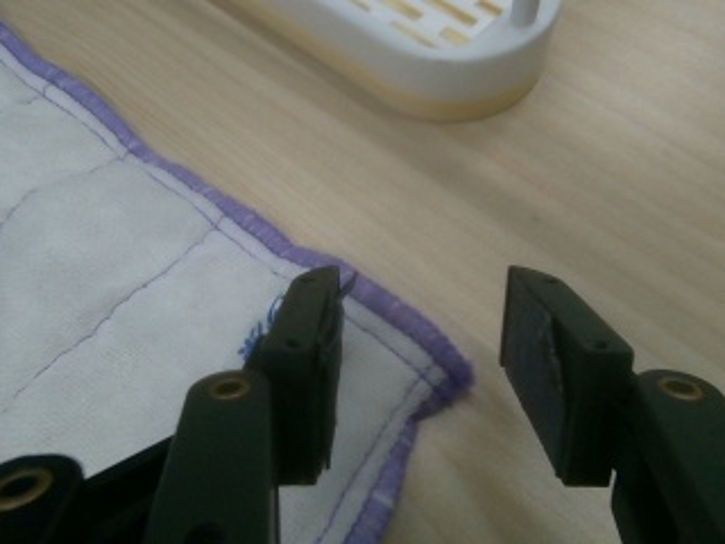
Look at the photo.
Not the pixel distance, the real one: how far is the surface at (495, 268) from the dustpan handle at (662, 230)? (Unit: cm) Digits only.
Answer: Dustpan handle not found
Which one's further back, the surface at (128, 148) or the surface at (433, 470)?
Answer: surface at (128, 148)
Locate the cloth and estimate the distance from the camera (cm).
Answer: (69, 261), 14.6 centimeters
